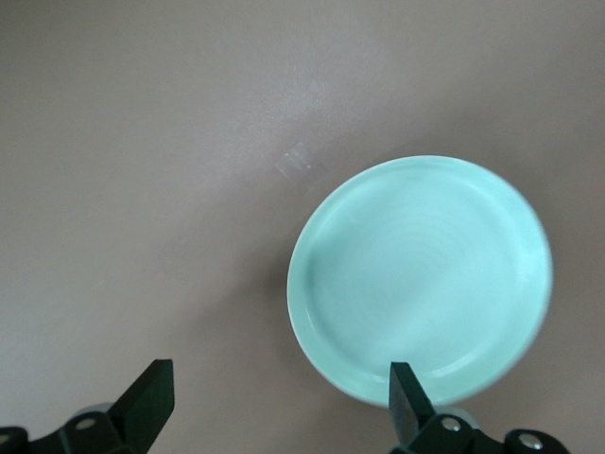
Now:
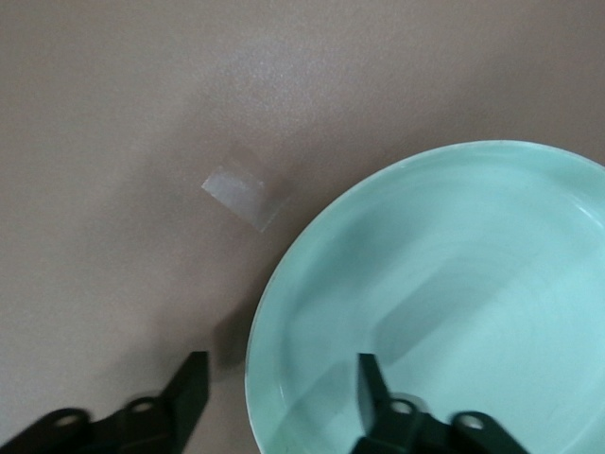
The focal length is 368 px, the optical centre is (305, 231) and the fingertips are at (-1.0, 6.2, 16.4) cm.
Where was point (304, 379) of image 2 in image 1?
[320, 290]
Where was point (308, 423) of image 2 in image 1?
[318, 316]
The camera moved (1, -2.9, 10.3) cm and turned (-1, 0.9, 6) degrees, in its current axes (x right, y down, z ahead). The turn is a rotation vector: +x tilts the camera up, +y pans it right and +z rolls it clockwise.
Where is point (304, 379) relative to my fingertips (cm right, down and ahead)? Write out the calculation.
In image 1: (320, 290)
Lens distortion: small
Corrected for the turn = (320, 290) rotated by (1, -0.9, -6) degrees = (320, 282)
Parallax in y = 282 - 379 = -97 px
Pixels from centre = 282 - 231 = 51 px
Depth = (focal length * move down - pixels from centre * move ahead) / parallax = (368 * (-2.9) - 51 * 10.3) / (-97) = (-1067.2 - 525.3) / (-97) = -1592.5 / (-97) = 16.4 cm
Right of the camera = (x - centre x) * depth / focal length = (304 - 305) * 16.4 / 368 = 0.0 cm
Down from the camera = (y - centre y) * depth / focal length = (379 - 231) * 16.4 / 368 = 6.6 cm
From the fingertips = (right, down, depth) - fingertips = (0.0, 6.6, 16.4) - (-1.0, 6.2, 16.4) = (1.0, 0.4, 0.0) cm
Would the fingertips close on that exact spot? yes
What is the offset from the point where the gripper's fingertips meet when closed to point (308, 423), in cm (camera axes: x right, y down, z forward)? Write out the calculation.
In image 1: (318, 316)
Lens distortion: small
Corrected for the turn = (318, 316) rotated by (1, -0.9, -6) degrees = (321, 308)
Parallax in y = 308 - 423 = -115 px
Pixels from centre = 308 - 231 = 77 px
Depth = (focal length * move down - pixels from centre * move ahead) / parallax = (368 * (-2.9) - 77 * 10.3) / (-115) = (-1067.2 - 793.1) / (-115) = -1860.3 / (-115) = 16.2 cm
Right of the camera = (x - centre x) * depth / focal length = (308 - 305) * 16.2 / 368 = 0.1 cm
Down from the camera = (y - centre y) * depth / focal length = (423 - 231) * 16.2 / 368 = 8.5 cm
From the fingertips = (right, down, depth) - fingertips = (0.1, 8.5, 16.2) - (-1.0, 6.2, 16.4) = (1.1, 2.3, -0.2) cm
Would the fingertips close on that exact spot? no
